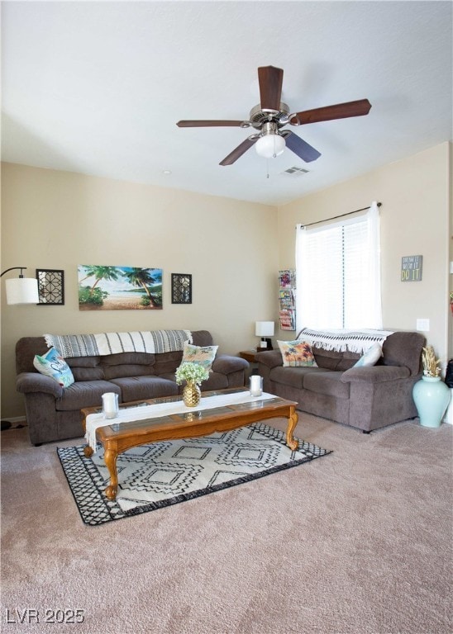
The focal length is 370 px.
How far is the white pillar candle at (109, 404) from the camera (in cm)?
275.9
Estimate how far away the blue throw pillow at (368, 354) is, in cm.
398.9
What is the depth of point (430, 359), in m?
3.89
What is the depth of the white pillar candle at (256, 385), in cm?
339.1
